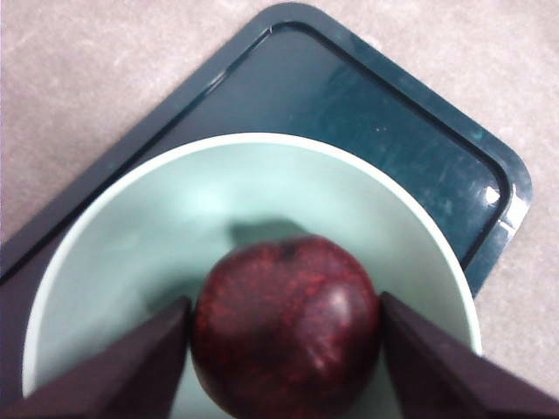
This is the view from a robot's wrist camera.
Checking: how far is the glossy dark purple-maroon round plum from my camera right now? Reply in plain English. I'd say 9.7 cm.
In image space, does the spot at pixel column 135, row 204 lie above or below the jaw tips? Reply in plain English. In the image, the spot at pixel column 135, row 204 is above the jaw tips.
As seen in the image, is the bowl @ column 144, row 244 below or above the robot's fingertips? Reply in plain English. In the image, the bowl @ column 144, row 244 is above the robot's fingertips.
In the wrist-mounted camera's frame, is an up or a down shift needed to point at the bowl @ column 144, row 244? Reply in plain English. Head up to aim at the bowl.
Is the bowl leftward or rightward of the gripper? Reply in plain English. The answer is left.
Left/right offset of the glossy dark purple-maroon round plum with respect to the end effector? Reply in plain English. Should be 0.1 cm to the left.
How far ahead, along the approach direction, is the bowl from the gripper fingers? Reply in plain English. 2.1 cm in the pointing direction.
